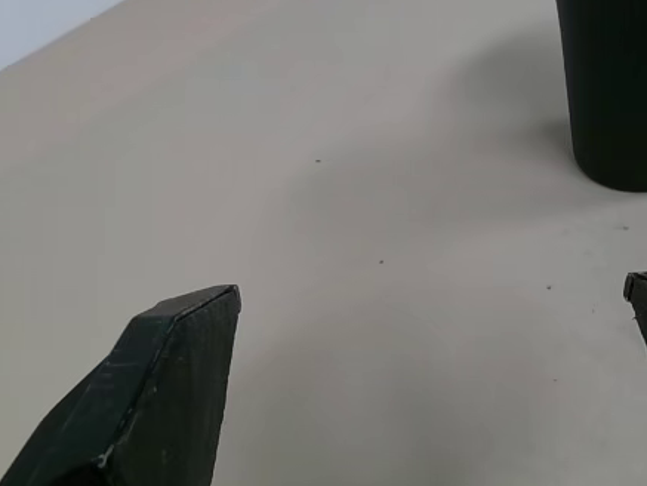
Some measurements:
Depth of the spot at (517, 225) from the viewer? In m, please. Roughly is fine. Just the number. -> 0.23
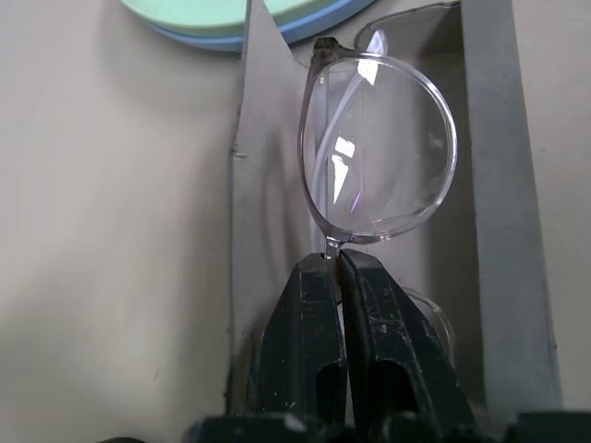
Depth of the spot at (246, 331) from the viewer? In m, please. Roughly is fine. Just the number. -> 0.09
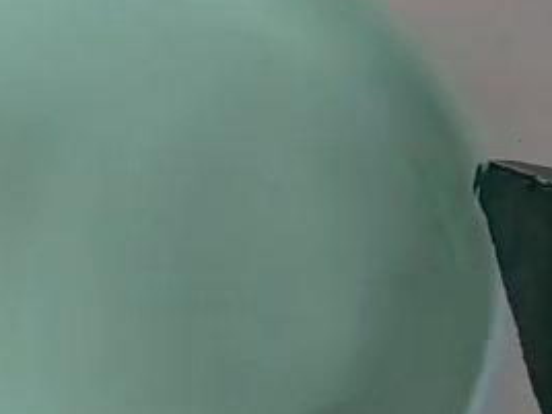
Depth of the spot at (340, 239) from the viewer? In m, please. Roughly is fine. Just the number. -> 0.21
